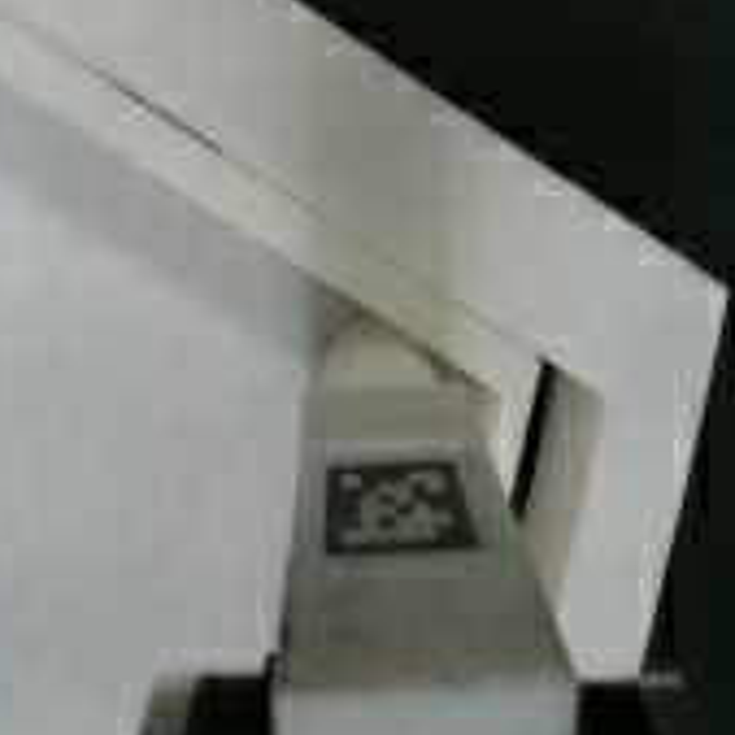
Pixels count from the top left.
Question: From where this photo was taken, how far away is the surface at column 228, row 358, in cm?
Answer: 16.3 centimeters

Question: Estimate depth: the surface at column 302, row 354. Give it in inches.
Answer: 6.4 inches

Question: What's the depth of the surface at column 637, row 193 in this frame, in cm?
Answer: 16.5 centimeters

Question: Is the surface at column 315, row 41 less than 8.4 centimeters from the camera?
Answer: no

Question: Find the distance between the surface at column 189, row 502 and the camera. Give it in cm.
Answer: 16.6 centimeters

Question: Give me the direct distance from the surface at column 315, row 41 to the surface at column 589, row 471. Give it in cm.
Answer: 7.5 centimeters

